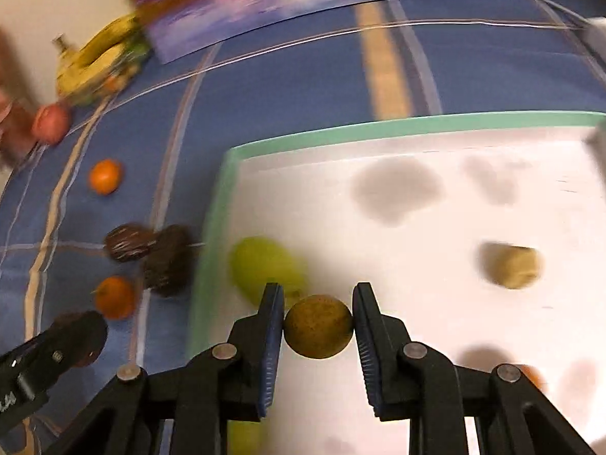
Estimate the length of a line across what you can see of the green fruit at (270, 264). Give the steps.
Physical size ≈ 3.8 cm
Edge pixels: (230, 278), (295, 257)
Size in pixels = √((295 - 230)² + (278 - 257)²) = 68 px
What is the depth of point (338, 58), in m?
0.272
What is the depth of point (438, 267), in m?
0.169
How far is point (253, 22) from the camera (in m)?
0.351
